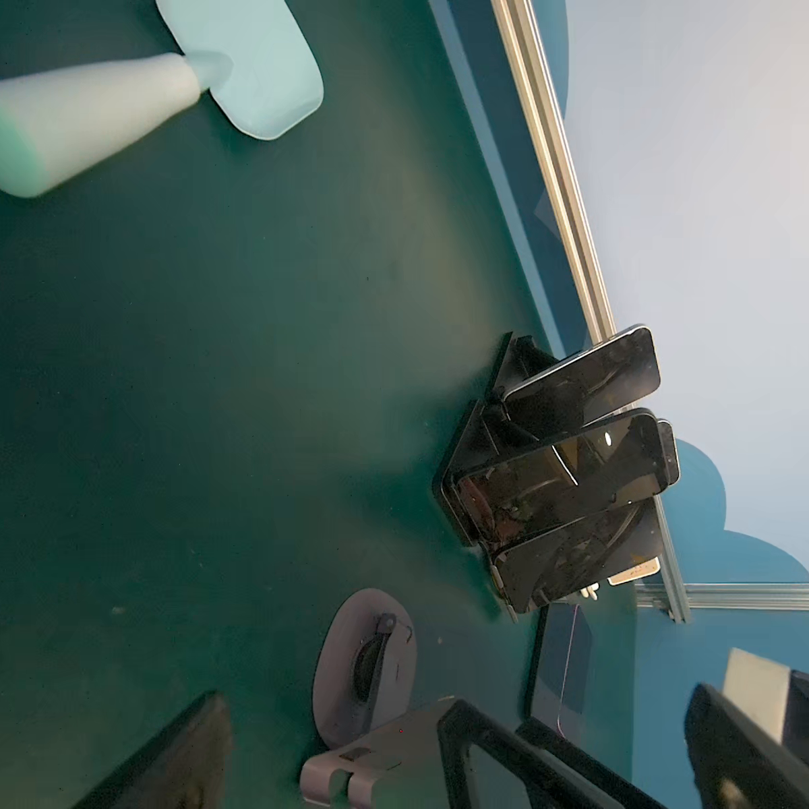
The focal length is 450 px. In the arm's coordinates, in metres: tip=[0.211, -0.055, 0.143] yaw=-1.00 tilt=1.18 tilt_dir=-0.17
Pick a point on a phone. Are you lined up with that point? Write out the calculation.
Phone: at (605, 377)
Where the gripper would land, going straight down: (131, 659)
Error right in the image ≈ 0.302 m
Error up in the image ≈ 0.187 m
Image right, in the arm's axes = (cos(yaw), sin(yaw)) = (cos(-1.00), sin(-1.00)) = (0.540, -0.841)
Image up, in the arm's axes = (-sin(yaw), cos(yaw)) = (0.841, 0.540)
Move = error right · image right + error up · image up = 0.302 · (0.540, -0.841) + 0.187 · (0.841, 0.540) = (0.320, -0.153) m
New position = tip + move = (0.211, -0.055) + (0.320, -0.153) = (0.531, -0.208) m
Distance to move = √(0.320² + (-0.153)²) = 0.355 m
Lined up (within 0.02 m)? 0.355 ≥ 0.02, so no
